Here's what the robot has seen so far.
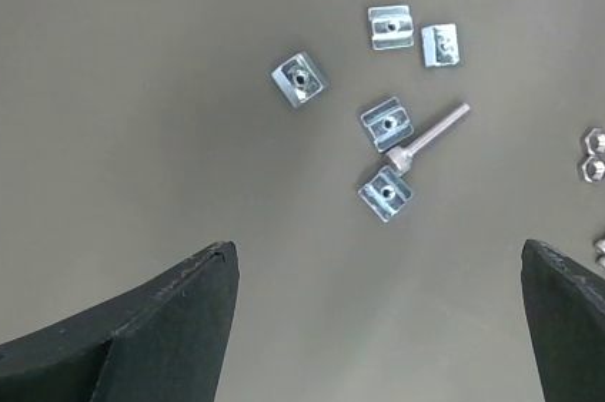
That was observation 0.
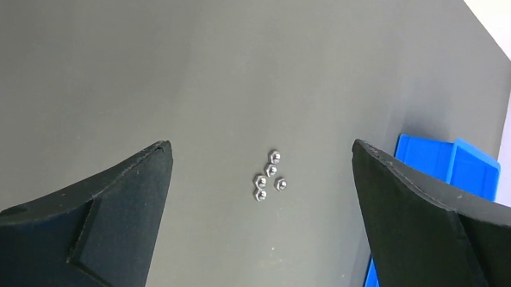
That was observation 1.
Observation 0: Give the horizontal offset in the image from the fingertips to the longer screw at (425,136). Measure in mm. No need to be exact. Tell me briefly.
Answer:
Best guess: 23 millimetres to the right.
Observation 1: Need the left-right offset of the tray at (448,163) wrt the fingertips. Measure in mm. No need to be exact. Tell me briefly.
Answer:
Roughly 254 millimetres to the right for the tray at (448,163).
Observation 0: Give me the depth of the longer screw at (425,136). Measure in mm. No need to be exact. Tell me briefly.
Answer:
Estimated at 266 millimetres.
